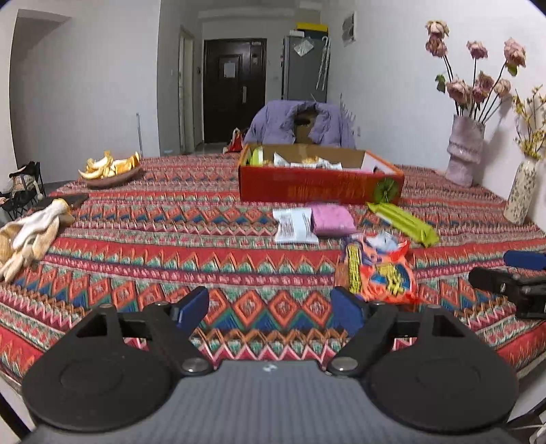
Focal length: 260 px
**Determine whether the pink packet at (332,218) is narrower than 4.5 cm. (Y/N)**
N

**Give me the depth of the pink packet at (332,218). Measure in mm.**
about 381 mm

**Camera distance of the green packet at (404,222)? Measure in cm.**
about 38.8 cm

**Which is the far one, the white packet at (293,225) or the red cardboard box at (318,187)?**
the red cardboard box

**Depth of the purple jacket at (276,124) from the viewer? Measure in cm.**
about 131.9 cm

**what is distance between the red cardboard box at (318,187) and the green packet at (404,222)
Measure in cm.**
about 16.8 cm

